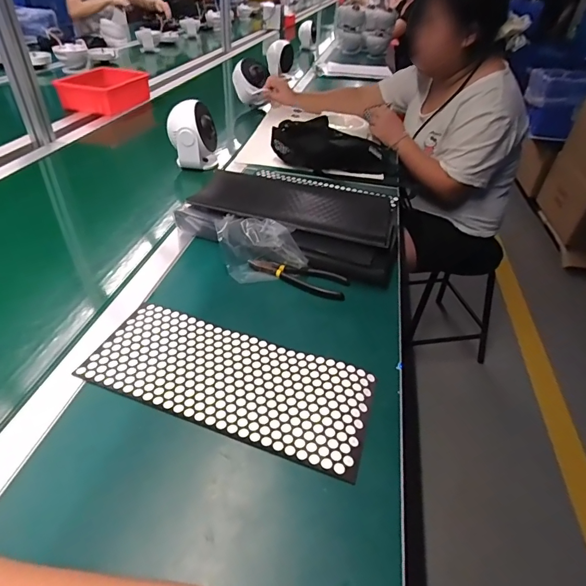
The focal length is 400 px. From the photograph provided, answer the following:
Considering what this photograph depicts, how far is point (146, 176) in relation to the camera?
123.6cm

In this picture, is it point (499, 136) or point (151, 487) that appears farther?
point (499, 136)

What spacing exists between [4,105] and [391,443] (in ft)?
4.693

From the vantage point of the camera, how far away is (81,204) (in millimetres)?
1208

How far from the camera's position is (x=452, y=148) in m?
1.003

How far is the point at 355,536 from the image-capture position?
342 mm

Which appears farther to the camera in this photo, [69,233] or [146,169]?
[146,169]

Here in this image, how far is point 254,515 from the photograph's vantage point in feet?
1.145

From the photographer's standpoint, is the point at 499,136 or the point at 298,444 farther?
the point at 499,136

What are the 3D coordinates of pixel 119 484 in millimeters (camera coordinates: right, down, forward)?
(-158, 173, 364)

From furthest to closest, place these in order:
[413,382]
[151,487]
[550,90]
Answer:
[550,90] → [413,382] → [151,487]

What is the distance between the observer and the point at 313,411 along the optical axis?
1.404ft

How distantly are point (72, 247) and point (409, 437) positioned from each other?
1.137 meters

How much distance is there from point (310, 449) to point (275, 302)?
0.258 meters

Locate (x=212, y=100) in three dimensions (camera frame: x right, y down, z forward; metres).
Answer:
(-0.426, -1.025, 2.135)

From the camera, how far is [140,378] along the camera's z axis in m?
0.449

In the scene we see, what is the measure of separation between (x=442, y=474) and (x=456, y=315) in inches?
24.37

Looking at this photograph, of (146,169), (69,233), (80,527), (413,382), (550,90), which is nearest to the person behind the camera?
(80,527)

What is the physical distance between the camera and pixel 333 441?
0.402 meters

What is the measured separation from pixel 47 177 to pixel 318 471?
101.3 cm

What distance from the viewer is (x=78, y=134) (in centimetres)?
107.1

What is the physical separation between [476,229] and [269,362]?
883mm

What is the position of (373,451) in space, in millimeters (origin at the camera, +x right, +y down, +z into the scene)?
(80, 158, 400)
